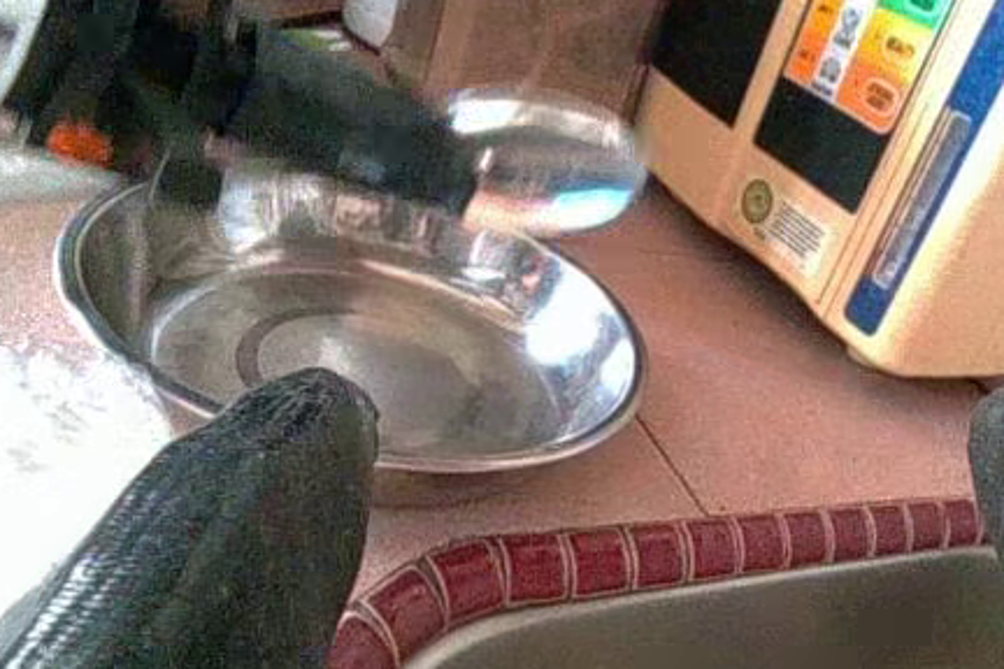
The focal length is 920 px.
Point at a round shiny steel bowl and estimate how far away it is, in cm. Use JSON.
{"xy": [498, 361], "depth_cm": 32.1}
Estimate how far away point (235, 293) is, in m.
0.300
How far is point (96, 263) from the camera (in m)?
0.246
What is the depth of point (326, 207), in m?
0.321
